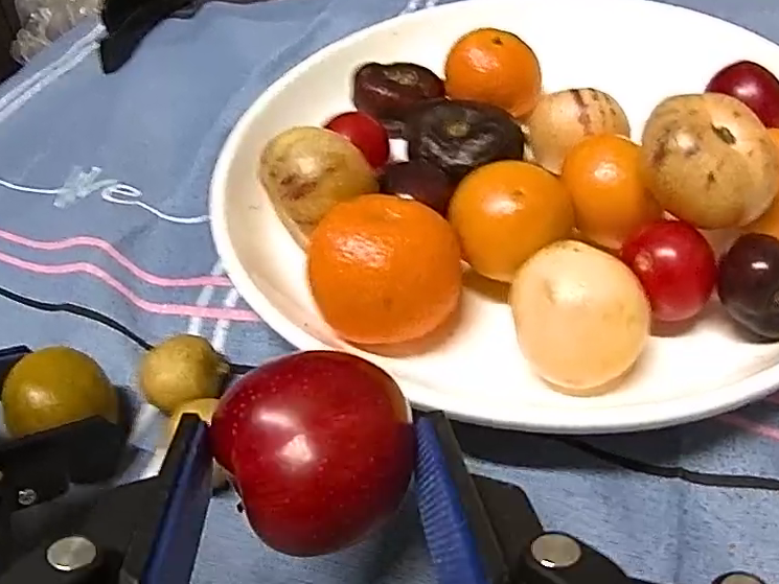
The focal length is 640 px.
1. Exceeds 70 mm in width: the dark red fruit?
no
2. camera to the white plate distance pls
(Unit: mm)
135 mm
